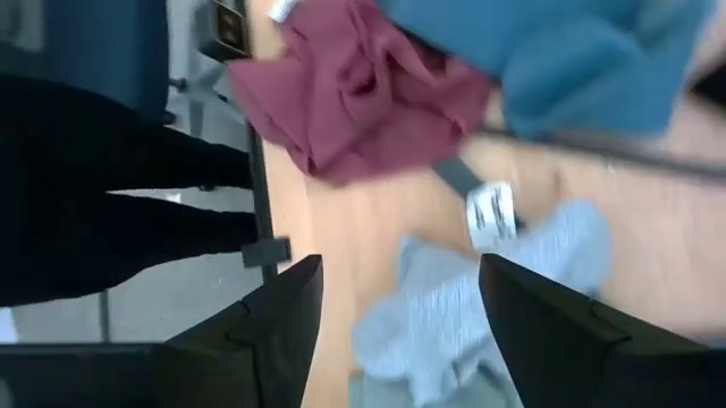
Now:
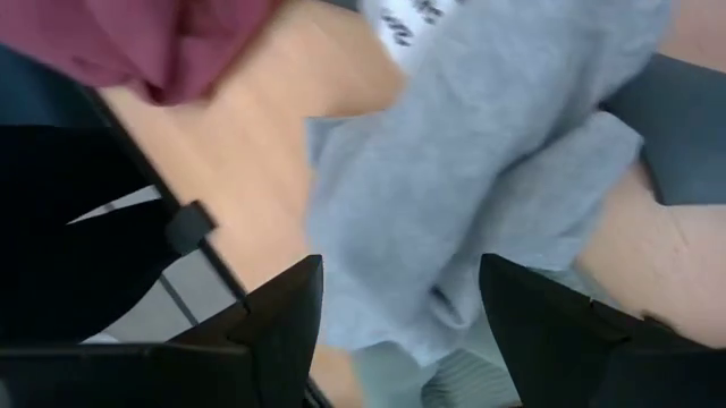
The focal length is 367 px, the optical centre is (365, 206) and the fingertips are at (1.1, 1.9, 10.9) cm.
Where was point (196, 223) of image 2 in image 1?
[275, 250]
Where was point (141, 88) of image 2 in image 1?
[305, 161]
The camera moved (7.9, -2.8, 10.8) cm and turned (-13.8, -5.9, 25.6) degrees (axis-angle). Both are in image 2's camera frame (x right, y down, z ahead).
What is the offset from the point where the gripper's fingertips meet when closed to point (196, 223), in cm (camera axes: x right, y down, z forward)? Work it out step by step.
Same point in image 1: (275, 250)
Lens distortion: small
Without the rotation = (275, 250) rotated by (13.8, 5.9, -25.6) degrees = (322, 190)
Disparity in x = 322 − 196 = 126 px
Pixels from centre = 322 − 365 = -43 px
Depth = (focal length × move right − pixels from centre × move ahead) ÷ disparity = (367 × 7.9 − (-43) × 10.8) ÷ 126 = (2899.3 − (-464.4)) ÷ 126 = 3363.7 ÷ 126 = 26.7 cm
Right of the camera = (x − centre x) × depth ÷ focal length = (196 − 365) × 26.7 ÷ 367 = -12.3 cm
Down from the camera = (y − centre y) × depth ÷ focal length = (223 − 206) × 26.7 ÷ 367 = 1.2 cm
Offset = (right, down, depth) − fingertips = (-12.3, 1.2, 26.7) − (1.1, 1.9, 10.9) = (-13.4, -0.7, 15.8) cm
Would closing now pinch that exact spot? no
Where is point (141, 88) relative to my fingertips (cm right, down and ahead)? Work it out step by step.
Same point in image 1: (305, 161)
Lens distortion: small
Without the rotation = (305, 161) rotated by (13.8, 5.9, -25.6) degrees = (306, 95)
Disparity in x = 306 − 141 = 165 px
Pixels from centre = 306 − 365 = -59 px
Depth = (focal length × move right − pixels from centre × move ahead) ÷ disparity = (367 × 7.9 − (-59) × 10.8) ÷ 165 = (2899.3 − (-637.2)) ÷ 165 = 3536.5 ÷ 165 = 21.4 cm
Right of the camera ≈ -13.2 cm
Down from the camera ≈ -7.0 cm
Offset = (right, down, depth) − fingertips = (-13.2, -7.0, 21.4) − (1.1, 1.9, 10.9) = (-14.3, -8.9, 10.5) cm
Would closing now pinch that exact spot? no
